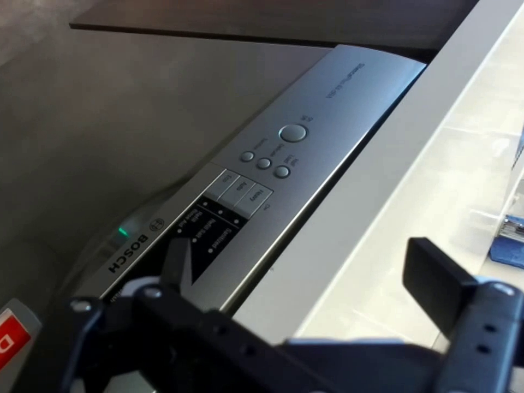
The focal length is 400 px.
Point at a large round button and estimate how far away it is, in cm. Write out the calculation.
Pixel: (293, 132)
Endpoints: (279, 133), (306, 133)
Size in the image = 306 - 279 = 27 px
Physical size ≈ 2.2 cm
Depth = focal length · physical size / size in the image = 400 · 2.2 / 27 = 32.6 cm
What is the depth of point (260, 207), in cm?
28.6
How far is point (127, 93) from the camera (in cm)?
50.5
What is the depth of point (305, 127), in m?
0.332
